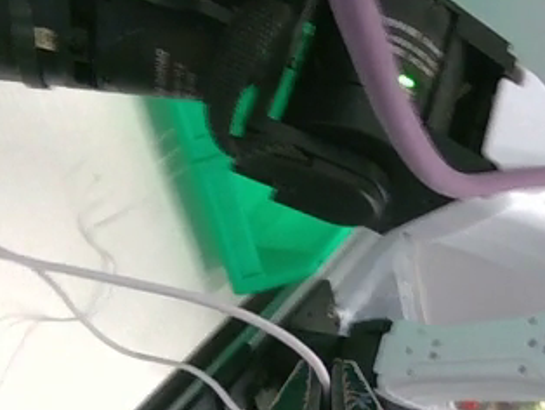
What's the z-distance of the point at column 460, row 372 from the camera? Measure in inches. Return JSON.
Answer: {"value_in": 18.1}
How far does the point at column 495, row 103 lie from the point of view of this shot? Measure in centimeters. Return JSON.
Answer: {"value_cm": 23.6}
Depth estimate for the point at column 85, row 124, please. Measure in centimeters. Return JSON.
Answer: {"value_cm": 47.2}
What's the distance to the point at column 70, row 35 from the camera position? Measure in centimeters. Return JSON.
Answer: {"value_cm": 22.2}
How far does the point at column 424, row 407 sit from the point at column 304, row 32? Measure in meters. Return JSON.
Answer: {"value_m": 0.385}
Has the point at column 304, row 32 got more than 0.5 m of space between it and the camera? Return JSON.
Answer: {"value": false}
